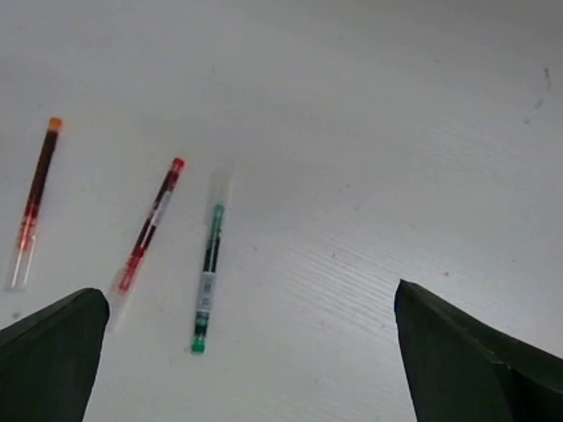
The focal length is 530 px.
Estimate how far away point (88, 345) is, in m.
0.135
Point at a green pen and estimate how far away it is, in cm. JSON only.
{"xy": [222, 179], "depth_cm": 41.8}
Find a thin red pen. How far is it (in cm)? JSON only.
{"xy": [24, 246], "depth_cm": 39.7}
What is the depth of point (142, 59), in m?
0.448
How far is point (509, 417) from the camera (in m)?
0.080
